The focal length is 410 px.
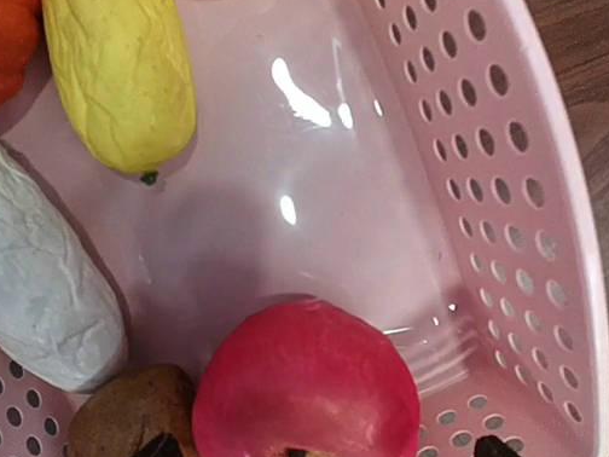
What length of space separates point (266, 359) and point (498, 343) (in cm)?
9.6

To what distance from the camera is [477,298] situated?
0.15 metres

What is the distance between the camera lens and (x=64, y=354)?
0.391 ft

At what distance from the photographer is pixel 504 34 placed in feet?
0.26

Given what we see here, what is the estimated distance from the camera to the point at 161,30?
111 mm

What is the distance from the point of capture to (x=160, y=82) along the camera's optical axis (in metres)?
0.11

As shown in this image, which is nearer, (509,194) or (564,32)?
(509,194)

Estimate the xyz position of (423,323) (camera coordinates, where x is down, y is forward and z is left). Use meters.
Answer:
(0.040, 0.165, -0.051)

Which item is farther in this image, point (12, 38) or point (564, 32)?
point (564, 32)

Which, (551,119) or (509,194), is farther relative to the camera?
(509,194)

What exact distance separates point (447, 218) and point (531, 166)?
0.06 m

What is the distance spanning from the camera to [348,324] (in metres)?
0.12

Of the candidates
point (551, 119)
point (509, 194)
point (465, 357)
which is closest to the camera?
point (551, 119)

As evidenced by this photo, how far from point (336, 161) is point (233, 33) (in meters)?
0.07

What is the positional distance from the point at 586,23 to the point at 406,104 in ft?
0.40

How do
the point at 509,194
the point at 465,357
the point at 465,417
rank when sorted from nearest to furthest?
1. the point at 509,194
2. the point at 465,417
3. the point at 465,357

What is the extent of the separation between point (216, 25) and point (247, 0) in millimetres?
16

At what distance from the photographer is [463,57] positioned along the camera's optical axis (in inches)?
3.89

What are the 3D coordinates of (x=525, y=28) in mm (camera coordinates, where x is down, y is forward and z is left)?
(-45, 74, -48)

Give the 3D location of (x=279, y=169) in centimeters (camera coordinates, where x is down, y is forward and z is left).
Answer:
(-2.2, 15.5, 1.0)

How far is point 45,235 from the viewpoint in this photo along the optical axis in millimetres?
120

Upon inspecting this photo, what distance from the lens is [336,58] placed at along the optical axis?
0.15 meters

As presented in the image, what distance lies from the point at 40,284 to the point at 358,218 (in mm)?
119
